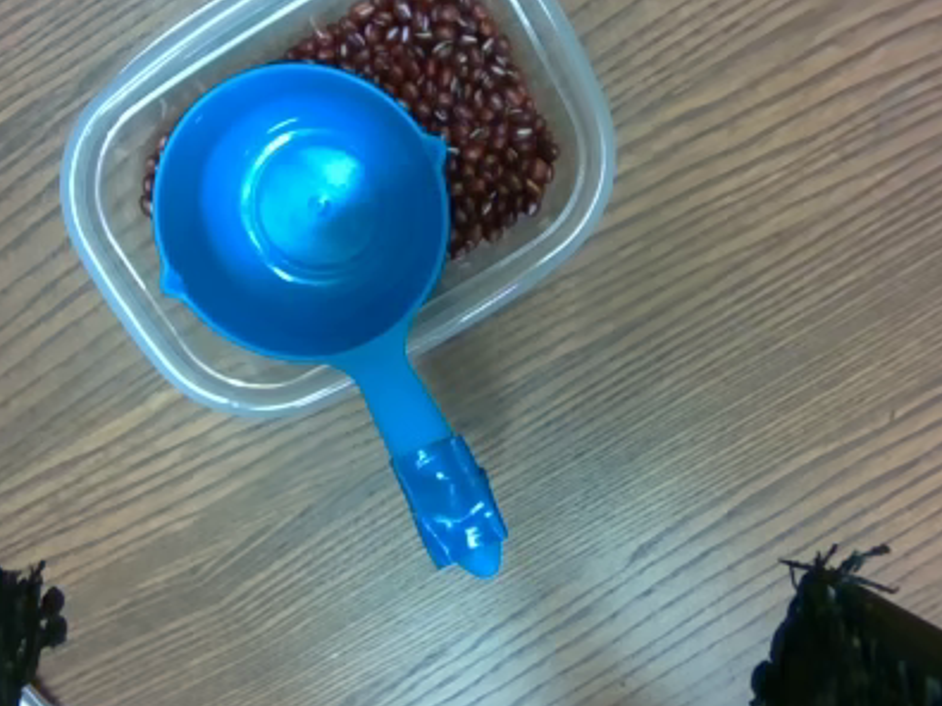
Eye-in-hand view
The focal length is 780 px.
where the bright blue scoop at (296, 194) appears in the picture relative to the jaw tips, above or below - Above
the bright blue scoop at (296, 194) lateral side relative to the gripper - Left
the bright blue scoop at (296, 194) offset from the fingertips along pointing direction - 0.190 metres
